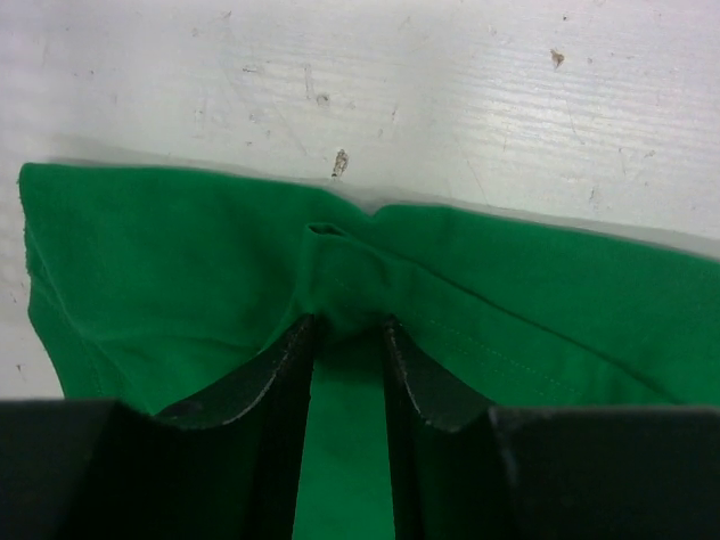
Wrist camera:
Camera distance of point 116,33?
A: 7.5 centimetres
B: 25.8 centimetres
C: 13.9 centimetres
C
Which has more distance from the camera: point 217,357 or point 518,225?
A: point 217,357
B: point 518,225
A
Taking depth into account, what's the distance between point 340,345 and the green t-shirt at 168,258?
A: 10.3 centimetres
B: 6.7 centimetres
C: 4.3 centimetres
B
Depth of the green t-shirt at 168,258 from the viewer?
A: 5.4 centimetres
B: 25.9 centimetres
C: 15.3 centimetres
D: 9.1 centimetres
C
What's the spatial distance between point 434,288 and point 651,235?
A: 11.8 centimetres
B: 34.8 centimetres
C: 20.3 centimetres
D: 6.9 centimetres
D
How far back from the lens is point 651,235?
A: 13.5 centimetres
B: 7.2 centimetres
A
